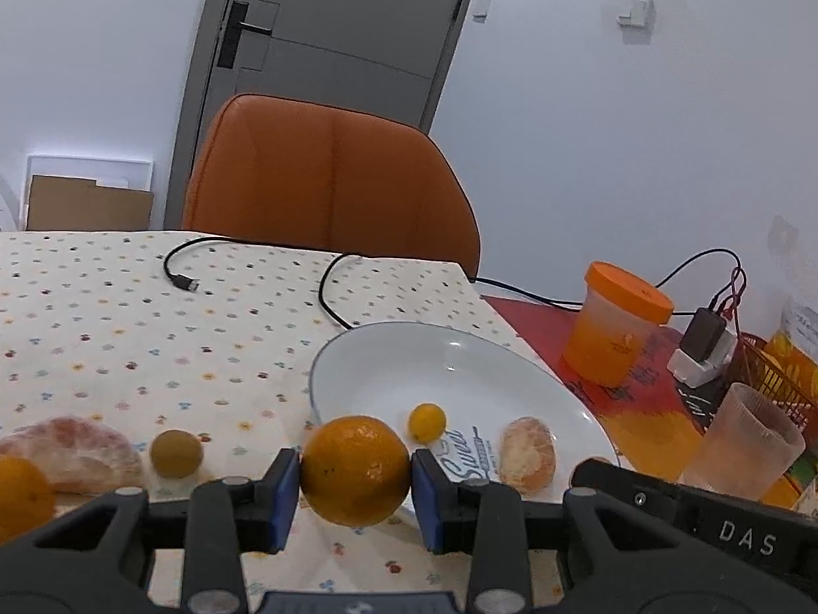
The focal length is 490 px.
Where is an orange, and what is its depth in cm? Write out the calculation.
Position in the image: (353, 461)
Opposite edges: (355, 416), (355, 526)
Span in the image = 526 - 416 = 110 px
True span ≈ 3.3 cm
Depth = focal length · true span / span in the image = 490 · 3.3 / 110 = 14.7 cm
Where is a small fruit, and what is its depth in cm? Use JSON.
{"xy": [174, 452], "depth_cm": 22.2}
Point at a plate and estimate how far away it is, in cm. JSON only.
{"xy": [379, 370], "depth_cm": 32.9}
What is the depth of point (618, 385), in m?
0.46
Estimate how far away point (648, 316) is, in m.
0.41
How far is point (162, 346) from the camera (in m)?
0.32
